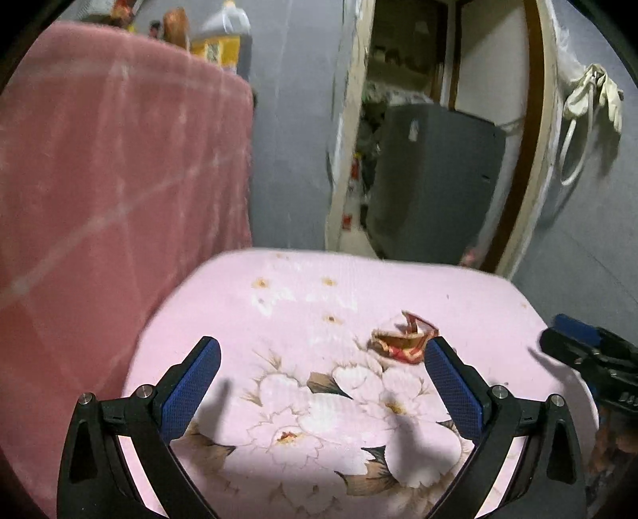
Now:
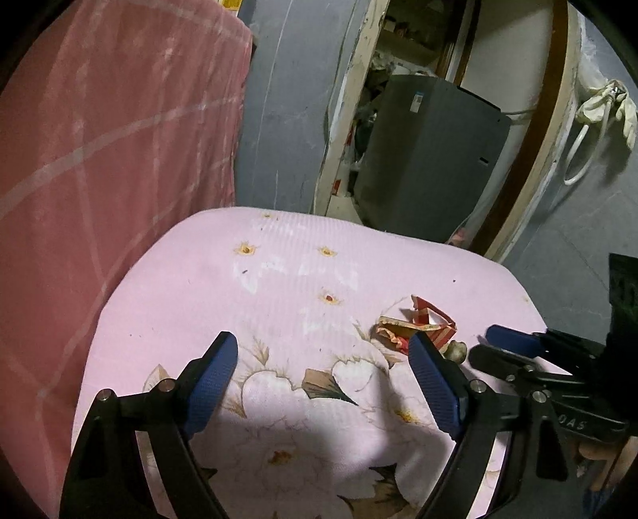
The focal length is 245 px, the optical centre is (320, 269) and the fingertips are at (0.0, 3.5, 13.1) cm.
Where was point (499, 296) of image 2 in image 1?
[495, 305]
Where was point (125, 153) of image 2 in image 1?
[157, 207]
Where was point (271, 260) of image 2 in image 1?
[282, 291]
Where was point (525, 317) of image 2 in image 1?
[523, 321]
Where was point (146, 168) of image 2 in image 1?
[174, 218]
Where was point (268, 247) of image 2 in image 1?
[280, 281]
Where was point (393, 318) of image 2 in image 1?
[383, 330]
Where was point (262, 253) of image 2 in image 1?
[274, 285]
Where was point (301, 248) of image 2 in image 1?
[307, 280]
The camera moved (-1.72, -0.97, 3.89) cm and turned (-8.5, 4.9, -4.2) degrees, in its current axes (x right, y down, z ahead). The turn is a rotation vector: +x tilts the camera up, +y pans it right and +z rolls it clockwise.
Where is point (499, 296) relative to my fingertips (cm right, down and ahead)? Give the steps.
Same point in image 1: (495, 305)
Lens distortion: too large to triangulate
Depth by eye ≈ 23.1 cm
Right of the camera ≈ 21.0 cm
Down from the camera ≈ 3.2 cm
From the fingertips = (right, down, depth) − fingertips = (21.0, 3.2, 23.1) − (0.0, 3.5, 13.1) = (21.0, -0.3, 10.0) cm
Between the fingers? no
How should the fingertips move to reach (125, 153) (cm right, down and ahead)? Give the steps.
Same point in image 1: (157, 207)
Lens distortion: too large to triangulate
Depth by eye ≈ 12.4 cm
Right of the camera ≈ -14.7 cm
Down from the camera ≈ -8.7 cm
From the fingertips = (right, down, depth) − fingertips = (-14.7, -8.7, 12.4) − (0.0, 3.5, 13.1) = (-14.7, -12.2, -0.7) cm
Between the fingers? no
